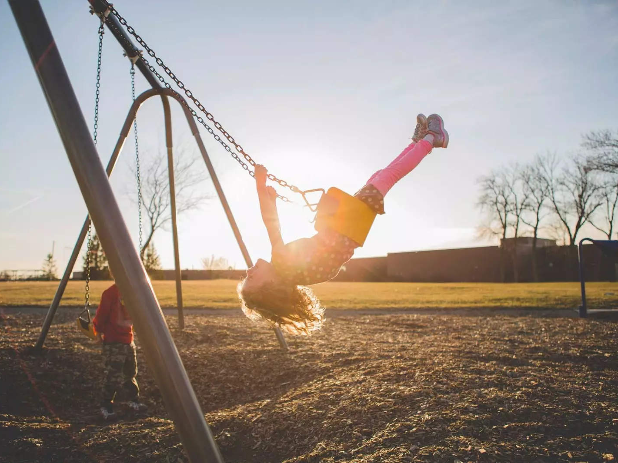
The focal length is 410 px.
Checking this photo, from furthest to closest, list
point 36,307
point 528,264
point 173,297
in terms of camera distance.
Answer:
point 528,264 → point 173,297 → point 36,307

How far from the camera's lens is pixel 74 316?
36.2 feet

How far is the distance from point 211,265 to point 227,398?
4453cm

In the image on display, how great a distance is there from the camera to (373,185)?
133 inches

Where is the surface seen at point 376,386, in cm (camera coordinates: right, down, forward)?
(69, 161, 431)

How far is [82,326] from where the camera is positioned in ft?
15.0

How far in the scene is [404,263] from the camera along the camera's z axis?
44.5 metres

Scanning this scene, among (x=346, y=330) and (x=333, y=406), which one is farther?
(x=346, y=330)

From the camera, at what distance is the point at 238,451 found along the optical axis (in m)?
3.48

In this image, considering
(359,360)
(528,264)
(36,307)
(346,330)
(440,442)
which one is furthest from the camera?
(528,264)

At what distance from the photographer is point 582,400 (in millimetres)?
3746

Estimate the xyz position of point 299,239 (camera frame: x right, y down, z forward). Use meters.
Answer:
(-0.08, 0.07, 3.32)

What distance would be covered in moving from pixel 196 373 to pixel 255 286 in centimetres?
331

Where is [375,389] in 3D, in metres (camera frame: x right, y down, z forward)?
(0.67, 1.60, 4.21)

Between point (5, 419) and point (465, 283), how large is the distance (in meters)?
34.5

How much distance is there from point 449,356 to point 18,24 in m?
5.71

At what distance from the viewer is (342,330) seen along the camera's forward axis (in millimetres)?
9203

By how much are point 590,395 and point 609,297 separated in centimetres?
1500

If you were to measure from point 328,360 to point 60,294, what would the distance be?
4.10 meters

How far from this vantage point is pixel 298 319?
11.9ft

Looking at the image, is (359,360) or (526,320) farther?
(526,320)

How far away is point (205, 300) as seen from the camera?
1714 centimetres

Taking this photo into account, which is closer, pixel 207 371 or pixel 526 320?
pixel 207 371
